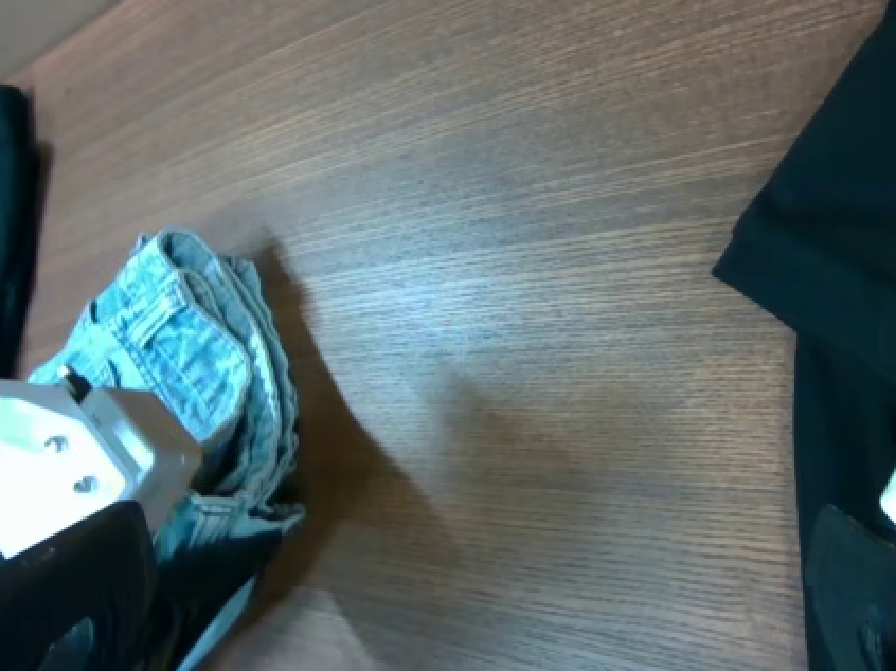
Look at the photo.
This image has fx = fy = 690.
Relative to the end effector, the shorts at (198, 367) falls on the left.
The shorts at (198, 367) lies ahead of the gripper tips, along the gripper axis, by 20.3 cm.
